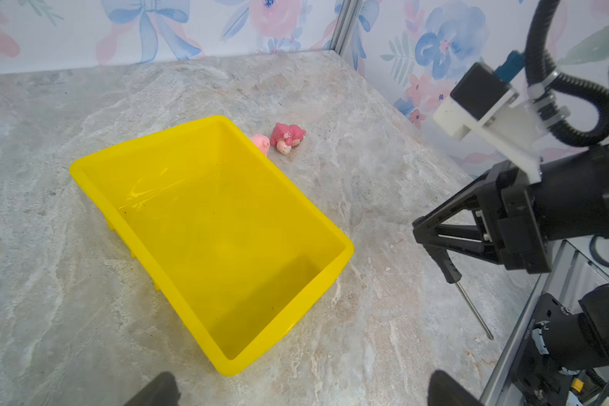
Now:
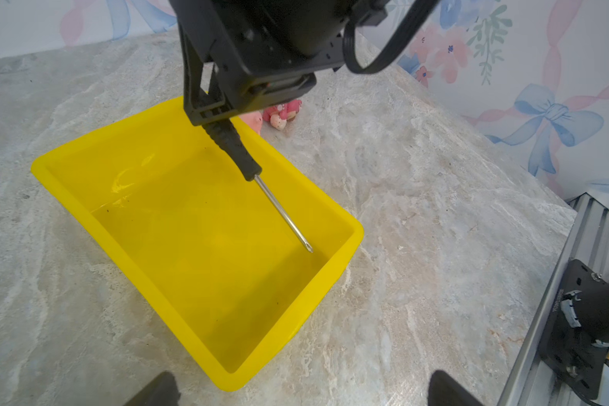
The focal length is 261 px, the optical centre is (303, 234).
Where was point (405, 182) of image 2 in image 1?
[395, 210]
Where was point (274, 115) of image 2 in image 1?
[281, 141]
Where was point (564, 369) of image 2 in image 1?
[532, 392]
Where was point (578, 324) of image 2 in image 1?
[546, 351]
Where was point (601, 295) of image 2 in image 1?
[566, 326]
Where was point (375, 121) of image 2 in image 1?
[371, 154]
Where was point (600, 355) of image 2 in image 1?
[565, 382]
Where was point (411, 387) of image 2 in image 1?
[390, 396]
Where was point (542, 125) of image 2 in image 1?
hidden
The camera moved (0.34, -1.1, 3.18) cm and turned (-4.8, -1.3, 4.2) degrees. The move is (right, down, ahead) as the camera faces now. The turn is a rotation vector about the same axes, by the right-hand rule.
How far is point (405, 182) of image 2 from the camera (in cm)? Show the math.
Match in image 1: (395, 210)
Lens distortion: small
With the camera's turn undone = (395, 210) rotated by (4.8, 1.3, -4.2) degrees = (400, 180)
Shift in x = 400 - 405 = -5 px, too small to triangulate
Depth by eye ≈ 41.9 cm
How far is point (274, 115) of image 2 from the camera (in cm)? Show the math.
Match in image 1: (281, 141)
Lens distortion: small, but non-square pixels can throw off triangulation
Depth by eye ≈ 38.9 cm
